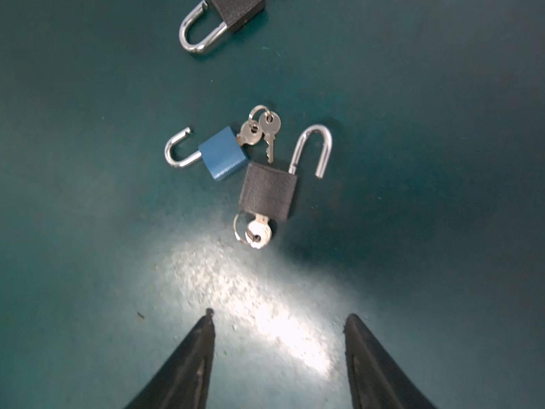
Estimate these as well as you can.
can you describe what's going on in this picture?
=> a few open padlocks, a blue one and some dark ones, are lying on a dark green surface, and two of them have keys with them. one lock is cut off by the top edge of the photo. the two dark fingers of a gripper reach in from the bottom, with a bright reflection between them.
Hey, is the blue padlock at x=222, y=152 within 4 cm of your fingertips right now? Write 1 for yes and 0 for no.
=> 0
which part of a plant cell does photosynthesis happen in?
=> the chloroplasts
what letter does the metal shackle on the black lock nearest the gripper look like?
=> u
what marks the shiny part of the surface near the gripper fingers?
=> small specks and a bright glare
